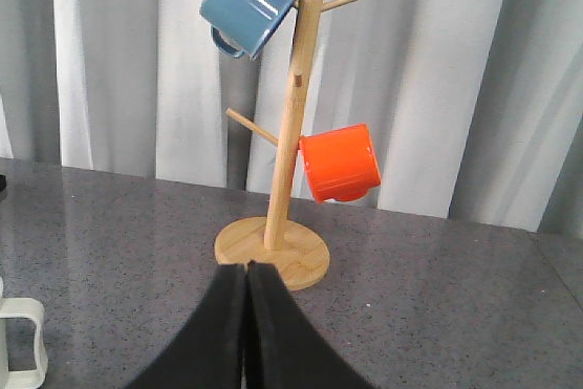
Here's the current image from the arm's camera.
The width across the orange mug works out to 67 millimeters.
The camera sees the cup at (245, 4) at a depth of 448 millimeters.
From the lens, the wooden mug tree is about 573 millimeters away.
From where the picture was taken, the orange mug is about 500 millimeters away.
As the crow flies, the wooden mug tree at (272, 238) to the orange mug at (339, 157) is 129 millimeters.
